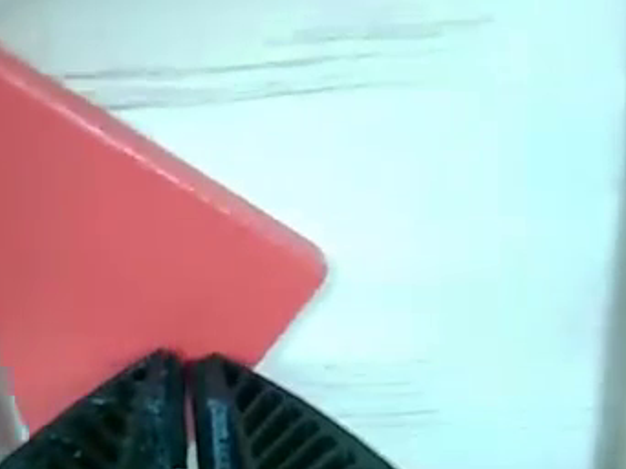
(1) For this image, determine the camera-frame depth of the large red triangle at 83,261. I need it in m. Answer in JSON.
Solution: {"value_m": 0.113}
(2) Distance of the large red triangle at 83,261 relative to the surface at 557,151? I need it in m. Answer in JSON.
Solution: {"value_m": 0.067}
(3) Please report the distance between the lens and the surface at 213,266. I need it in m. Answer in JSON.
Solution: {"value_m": 0.116}
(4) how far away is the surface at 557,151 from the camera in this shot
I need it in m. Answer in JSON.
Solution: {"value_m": 0.119}
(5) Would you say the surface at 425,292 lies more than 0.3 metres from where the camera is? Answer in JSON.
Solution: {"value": false}
